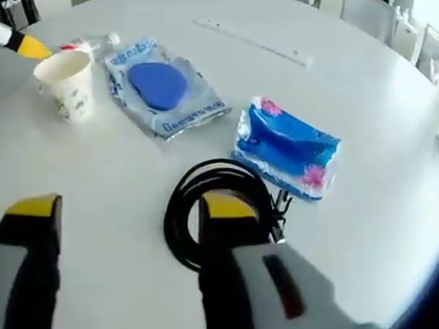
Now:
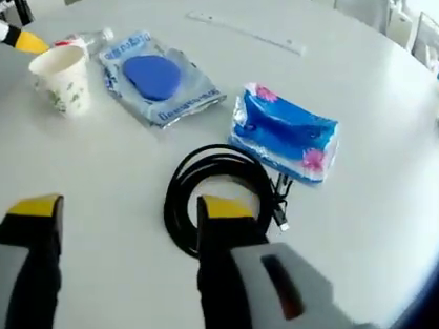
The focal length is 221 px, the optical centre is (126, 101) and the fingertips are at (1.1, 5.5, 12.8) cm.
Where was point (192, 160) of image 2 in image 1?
[195, 173]
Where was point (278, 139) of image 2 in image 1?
[281, 154]
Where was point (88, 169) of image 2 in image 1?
[91, 177]
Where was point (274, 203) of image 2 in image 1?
[273, 220]
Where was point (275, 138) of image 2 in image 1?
[278, 153]
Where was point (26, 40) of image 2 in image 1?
[29, 45]
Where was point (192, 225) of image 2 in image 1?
[192, 238]
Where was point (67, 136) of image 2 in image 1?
[70, 141]
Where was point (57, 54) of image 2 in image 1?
[62, 60]
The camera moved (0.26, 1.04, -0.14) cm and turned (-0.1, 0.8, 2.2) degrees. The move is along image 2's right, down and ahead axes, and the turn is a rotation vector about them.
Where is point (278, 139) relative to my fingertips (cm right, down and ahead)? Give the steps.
Same point in image 1: (281, 154)
Lens distortion: too large to triangulate
Depth ~ 20.9 cm
Right of the camera ~ 17.6 cm
Down from the camera ~ 4.4 cm
From the fingertips = (right, down, depth) - fingertips = (17.6, 4.4, 20.9) - (1.1, 5.5, 12.8) = (16.5, -1.1, 8.1) cm
Between the fingers? no
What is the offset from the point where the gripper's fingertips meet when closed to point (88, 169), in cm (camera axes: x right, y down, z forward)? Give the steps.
Same point in image 1: (91, 177)
Lens distortion: small
Corrected for the turn = (91, 177) rotated by (0.1, -0.8, -2.2) degrees = (91, 178)
Disparity in y = 178 - 169 = 9 px, too small to triangulate
Depth ~ 23.3 cm
Right of the camera ~ -4.2 cm
Down from the camera ~ 7.5 cm
From the fingertips = (right, down, depth) - fingertips = (-4.2, 7.5, 23.3) - (1.1, 5.5, 12.8) = (-5.3, 2.0, 10.5) cm
Between the fingers? no
